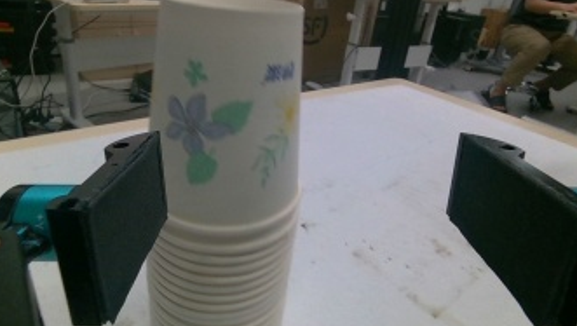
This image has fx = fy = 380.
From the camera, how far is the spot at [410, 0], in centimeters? 142.6 centimetres
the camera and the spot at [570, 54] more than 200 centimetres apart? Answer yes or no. yes
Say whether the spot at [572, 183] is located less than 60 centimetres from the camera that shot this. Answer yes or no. yes
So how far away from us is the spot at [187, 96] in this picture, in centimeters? 12.7 centimetres
